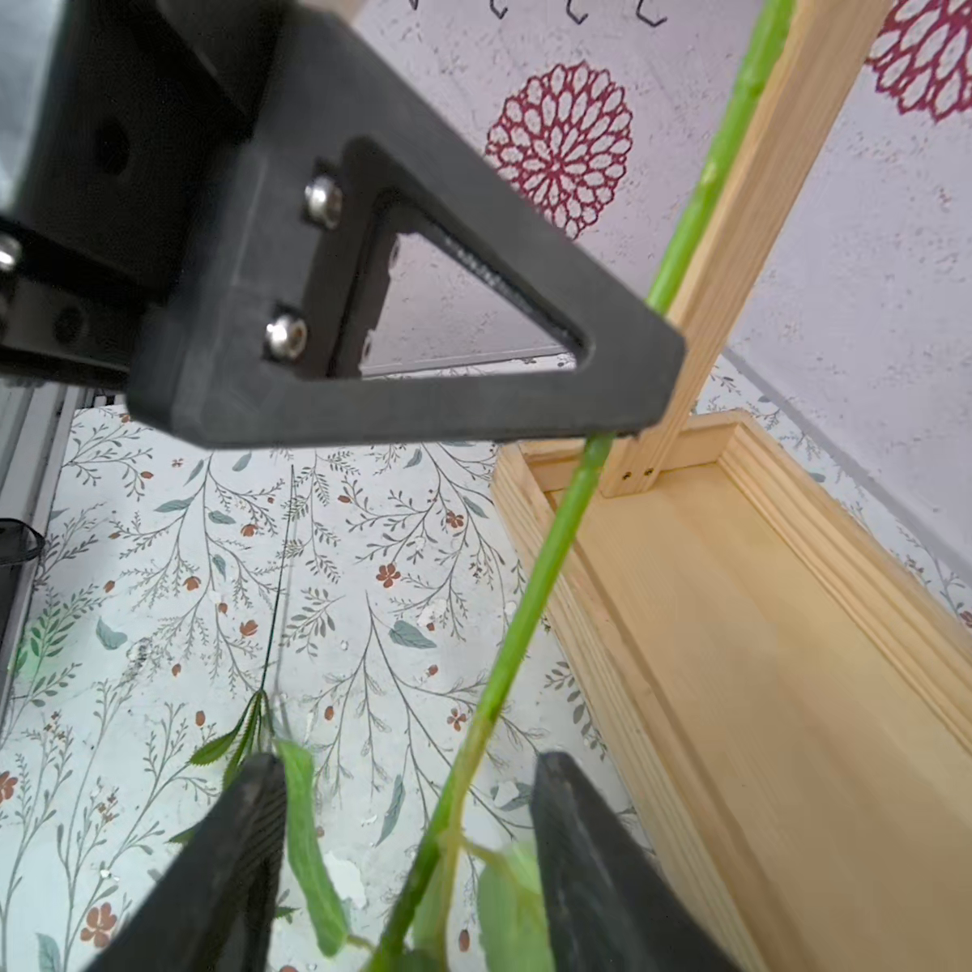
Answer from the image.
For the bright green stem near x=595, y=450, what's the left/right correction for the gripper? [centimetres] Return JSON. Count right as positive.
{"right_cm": 3.2}

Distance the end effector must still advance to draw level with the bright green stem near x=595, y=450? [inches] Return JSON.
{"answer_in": 1.0}

